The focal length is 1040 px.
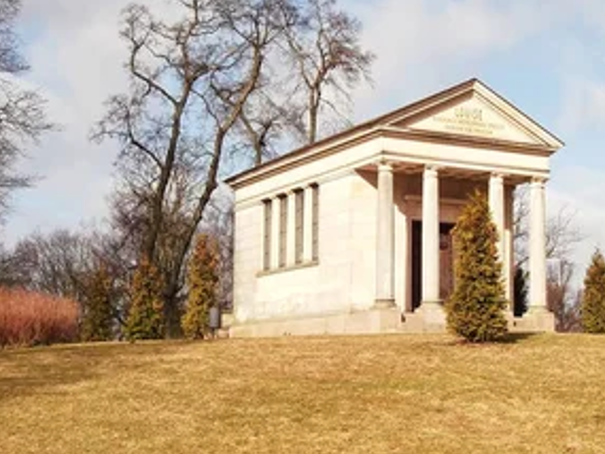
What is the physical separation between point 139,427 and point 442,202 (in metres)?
18.5

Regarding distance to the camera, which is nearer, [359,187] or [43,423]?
[43,423]

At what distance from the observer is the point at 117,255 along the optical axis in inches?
2228

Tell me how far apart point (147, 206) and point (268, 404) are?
31.9 m

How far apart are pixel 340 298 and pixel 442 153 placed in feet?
16.8

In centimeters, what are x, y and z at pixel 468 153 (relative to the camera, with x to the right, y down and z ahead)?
(480, -212, 2978)

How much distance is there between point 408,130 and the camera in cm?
2892

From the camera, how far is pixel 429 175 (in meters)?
29.2

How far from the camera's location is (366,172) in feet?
99.2

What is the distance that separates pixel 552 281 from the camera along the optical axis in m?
57.2

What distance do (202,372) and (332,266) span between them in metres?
11.6

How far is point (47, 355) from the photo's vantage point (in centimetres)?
2203

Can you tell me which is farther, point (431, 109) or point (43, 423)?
point (431, 109)

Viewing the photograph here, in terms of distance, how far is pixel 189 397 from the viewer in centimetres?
1675

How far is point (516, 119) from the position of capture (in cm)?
3040

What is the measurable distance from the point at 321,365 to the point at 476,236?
526 cm

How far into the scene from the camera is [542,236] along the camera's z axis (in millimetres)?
30413

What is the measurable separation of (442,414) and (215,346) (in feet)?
30.9

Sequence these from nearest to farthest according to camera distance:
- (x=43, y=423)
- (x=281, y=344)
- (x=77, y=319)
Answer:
1. (x=43, y=423)
2. (x=281, y=344)
3. (x=77, y=319)

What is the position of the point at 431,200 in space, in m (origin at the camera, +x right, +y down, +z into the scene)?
(3.66, -0.75, 29.02)

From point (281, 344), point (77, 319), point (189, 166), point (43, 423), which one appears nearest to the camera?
point (43, 423)

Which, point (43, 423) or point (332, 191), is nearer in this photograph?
point (43, 423)

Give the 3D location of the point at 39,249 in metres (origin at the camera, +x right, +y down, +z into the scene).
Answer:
(-19.59, 1.71, 79.73)
